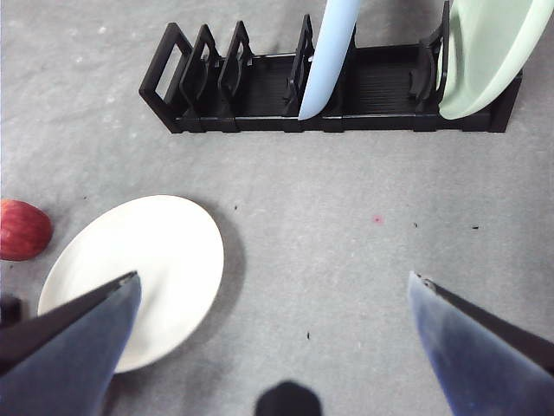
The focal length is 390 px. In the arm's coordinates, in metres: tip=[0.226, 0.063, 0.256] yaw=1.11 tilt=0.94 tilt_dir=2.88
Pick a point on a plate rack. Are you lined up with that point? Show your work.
Plate rack: pixel (259, 86)
Spot straight below the gripper: (351, 379)
Offset right in the picture ≈ -0.091 m
Offset up in the picture ≈ 0.354 m
Picture right, in the arm's axes = (cos(yaw), sin(yaw)) = (cos(1.11), sin(1.11)) = (0.445, 0.896)
Picture up, in the arm's axes = (-sin(yaw), cos(yaw)) = (-0.896, 0.445)
Move = offset right × picture right + offset up × picture up = -0.091 × (0.445, 0.896) + 0.354 × (-0.896, 0.445) = (-0.358, 0.076) m
New position = tip + move = (0.226, 0.063) + (-0.358, 0.076) = (-0.132, 0.139) m
Distance to move = √((-0.358)² + 0.076²) = 0.366 m
Lined up (within 0.02 m)? 0.366 ≥ 0.02, so no
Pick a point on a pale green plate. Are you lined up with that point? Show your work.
Pale green plate: pixel (484, 52)
Spot straight below the gripper: (351, 379)
Offset right in the picture ≈ 0.156 m
Offset up in the picture ≈ 0.280 m
Picture right, in the arm's axes = (cos(yaw), sin(yaw)) = (cos(1.11), sin(1.11)) = (0.445, 0.896)
Picture up, in the arm's axes = (-sin(yaw), cos(yaw)) = (-0.896, 0.445)
Move = offset right × picture right + offset up × picture up = 0.156 × (0.445, 0.896) + 0.280 × (-0.896, 0.445) = (-0.181, 0.264) m
New position = tip + move = (0.226, 0.063) + (-0.181, 0.264) = (0.045, 0.327) m
Distance to move = √((-0.181)² + 0.264²) = 0.320 m
Lined up (within 0.02 m)? 0.320 ≥ 0.02, so no
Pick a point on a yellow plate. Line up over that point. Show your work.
Yellow plate: pixel (147, 260)
Spot straight below the gripper: (351, 379)
Offset right in the picture ≈ -0.216 m
Offset up in the picture ≈ 0.125 m
Picture right, in the arm's axes = (cos(yaw), sin(yaw)) = (cos(1.11), sin(1.11)) = (0.445, 0.896)
Picture up, in the arm's axes = (-sin(yaw), cos(yaw)) = (-0.896, 0.445)
Move = offset right × picture right + offset up × picture up = -0.216 × (0.445, 0.896) + 0.125 × (-0.896, 0.445) = (-0.208, -0.138) m
New position = tip + move = (0.226, 0.063) + (-0.208, -0.138) = (0.018, -0.075) m
Distance to move = √((-0.208)² + (-0.138)²) = 0.250 m
Already lined up (within 0.02 m)? 0.250 ≥ 0.02, so no
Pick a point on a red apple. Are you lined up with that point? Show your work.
Red apple: pixel (22, 230)
Spot straight below the gripper: (351, 379)
Offset right in the picture ≈ -0.357 m
Offset up in the picture ≈ 0.158 m
Picture right, in the arm's axes = (cos(yaw), sin(yaw)) = (cos(1.11), sin(1.11)) = (0.445, 0.896)
Picture up, in the arm's axes = (-sin(yaw), cos(yaw)) = (-0.896, 0.445)
Move = offset right × picture right + offset up × picture up = -0.357 × (0.445, 0.896) + 0.158 × (-0.896, 0.445) = (-0.300, -0.250) m
New position = tip + move = (0.226, 0.063) + (-0.300, -0.250) = (-0.074, -0.187) m
Distance to move = √((-0.300)² + (-0.250)²) = 0.391 m
Lined up (within 0.02 m)? 0.391 ≥ 0.02, so no
